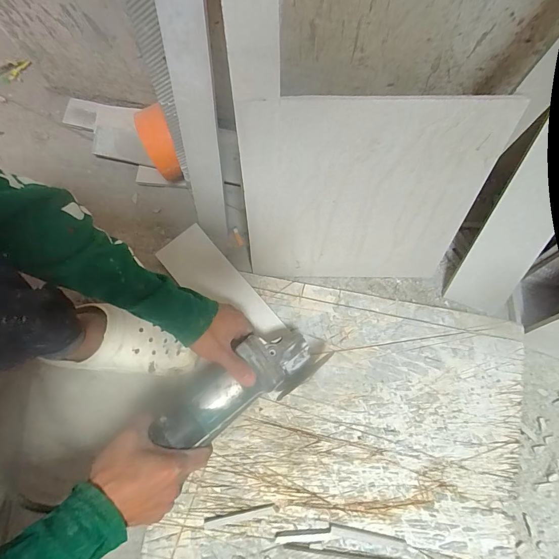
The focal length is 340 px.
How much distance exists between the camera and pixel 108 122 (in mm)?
602

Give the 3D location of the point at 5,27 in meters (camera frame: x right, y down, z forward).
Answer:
(-0.412, -0.379, 0.506)

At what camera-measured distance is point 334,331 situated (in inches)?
20.54

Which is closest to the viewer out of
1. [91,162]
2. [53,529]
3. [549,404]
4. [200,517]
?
[53,529]

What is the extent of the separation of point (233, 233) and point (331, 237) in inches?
7.12

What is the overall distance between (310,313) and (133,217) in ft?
1.173

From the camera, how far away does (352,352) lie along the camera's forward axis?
0.513 m

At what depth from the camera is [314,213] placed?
0.458 m

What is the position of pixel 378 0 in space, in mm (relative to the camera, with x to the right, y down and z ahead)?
(108, -304, 367)

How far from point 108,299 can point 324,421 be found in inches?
13.22

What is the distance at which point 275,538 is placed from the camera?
453mm

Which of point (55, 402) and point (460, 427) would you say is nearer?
point (460, 427)

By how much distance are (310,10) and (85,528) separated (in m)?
0.591

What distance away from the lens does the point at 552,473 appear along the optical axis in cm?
49.4

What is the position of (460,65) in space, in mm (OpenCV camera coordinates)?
(223, -263, 413)

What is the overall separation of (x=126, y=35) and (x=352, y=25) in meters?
0.310

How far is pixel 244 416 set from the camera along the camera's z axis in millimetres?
493

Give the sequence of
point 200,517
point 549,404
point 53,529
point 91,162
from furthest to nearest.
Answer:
point 91,162 > point 549,404 > point 200,517 > point 53,529

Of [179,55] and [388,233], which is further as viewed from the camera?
[388,233]

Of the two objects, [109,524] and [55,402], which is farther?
[55,402]

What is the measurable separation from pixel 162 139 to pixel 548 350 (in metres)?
0.682

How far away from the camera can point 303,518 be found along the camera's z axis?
1.503 feet

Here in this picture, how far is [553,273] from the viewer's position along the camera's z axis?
52.7 centimetres
